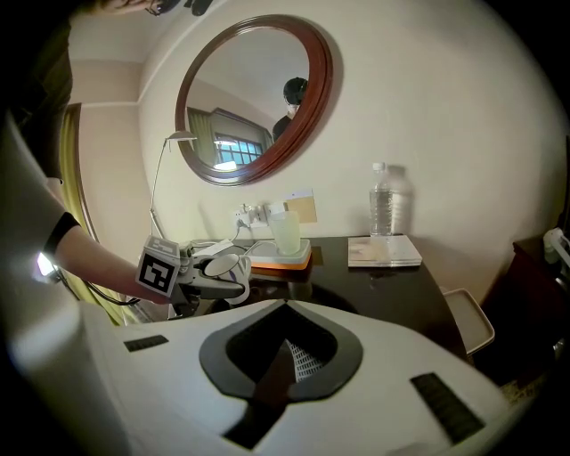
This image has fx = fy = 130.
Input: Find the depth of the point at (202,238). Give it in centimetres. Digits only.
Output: 79.0
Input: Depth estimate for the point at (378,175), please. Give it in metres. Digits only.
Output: 0.324
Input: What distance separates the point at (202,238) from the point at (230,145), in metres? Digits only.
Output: 0.603
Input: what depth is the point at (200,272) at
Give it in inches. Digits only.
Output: 8.7
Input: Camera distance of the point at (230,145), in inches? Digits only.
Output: 18.3
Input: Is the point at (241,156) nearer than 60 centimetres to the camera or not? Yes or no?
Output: Yes
